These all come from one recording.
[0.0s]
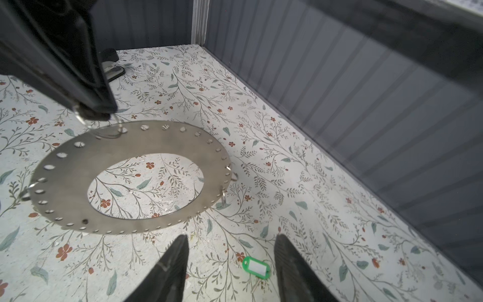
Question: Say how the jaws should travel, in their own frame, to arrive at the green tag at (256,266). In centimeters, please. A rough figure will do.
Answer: 4 centimeters to the right / 21 centimeters down / 11 centimeters forward

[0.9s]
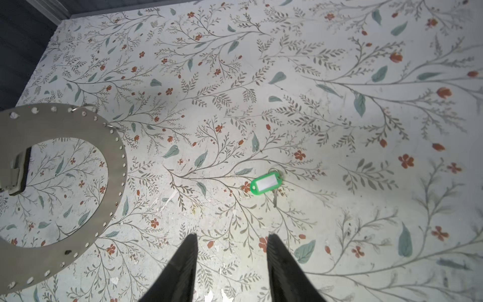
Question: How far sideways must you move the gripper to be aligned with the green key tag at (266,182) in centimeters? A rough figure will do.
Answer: 5 centimeters to the right

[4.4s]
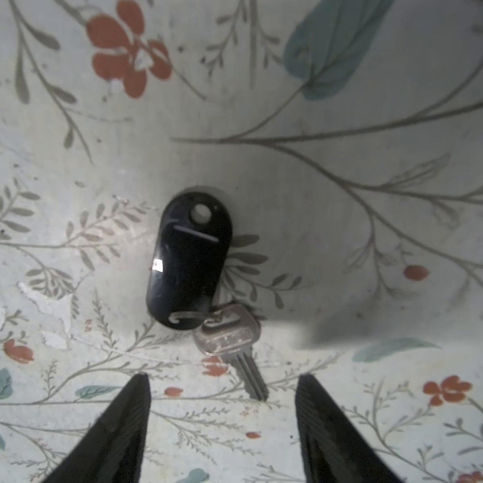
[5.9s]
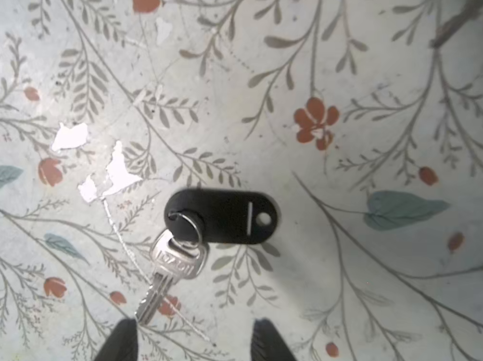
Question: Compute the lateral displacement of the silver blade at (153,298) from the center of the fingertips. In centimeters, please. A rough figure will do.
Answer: 2 centimeters to the left

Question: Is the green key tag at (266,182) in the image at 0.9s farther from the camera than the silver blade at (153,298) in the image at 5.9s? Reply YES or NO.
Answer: YES

